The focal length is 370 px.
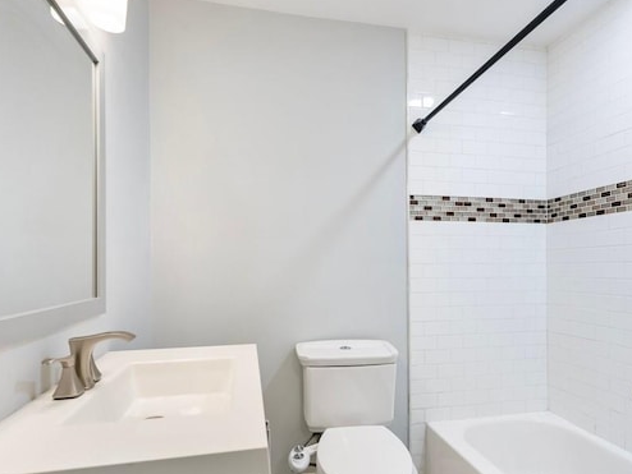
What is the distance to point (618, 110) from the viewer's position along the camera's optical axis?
174 centimetres

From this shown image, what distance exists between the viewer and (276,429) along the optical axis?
1818 millimetres

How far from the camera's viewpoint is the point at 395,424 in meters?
1.92

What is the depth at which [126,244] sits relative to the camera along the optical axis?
1468 millimetres

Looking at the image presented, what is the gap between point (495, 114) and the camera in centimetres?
212

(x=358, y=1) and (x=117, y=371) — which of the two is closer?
(x=117, y=371)

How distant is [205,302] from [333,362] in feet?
2.22

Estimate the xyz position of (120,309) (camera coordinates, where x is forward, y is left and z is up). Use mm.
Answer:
(1389, 717, -273)

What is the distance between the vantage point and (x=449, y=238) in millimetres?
2043

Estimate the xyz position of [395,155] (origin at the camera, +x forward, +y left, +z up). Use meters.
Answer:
(2.02, -0.43, 0.44)

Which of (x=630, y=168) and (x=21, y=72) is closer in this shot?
(x=21, y=72)

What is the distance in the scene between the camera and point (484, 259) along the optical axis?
81.5 inches

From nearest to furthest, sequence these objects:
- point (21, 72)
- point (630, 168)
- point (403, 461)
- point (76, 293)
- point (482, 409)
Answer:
point (21, 72), point (76, 293), point (403, 461), point (630, 168), point (482, 409)

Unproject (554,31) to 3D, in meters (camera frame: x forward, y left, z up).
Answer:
(2.05, -1.31, 1.12)

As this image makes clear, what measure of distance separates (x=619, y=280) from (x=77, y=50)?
2.29m

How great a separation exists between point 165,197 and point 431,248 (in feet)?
4.55

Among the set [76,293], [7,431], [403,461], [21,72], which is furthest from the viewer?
[403,461]

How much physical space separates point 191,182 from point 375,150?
0.95m

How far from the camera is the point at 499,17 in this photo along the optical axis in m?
1.96

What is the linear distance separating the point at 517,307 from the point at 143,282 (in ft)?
6.46

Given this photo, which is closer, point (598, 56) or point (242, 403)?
point (242, 403)

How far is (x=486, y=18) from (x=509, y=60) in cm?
31

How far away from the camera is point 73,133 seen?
1084mm
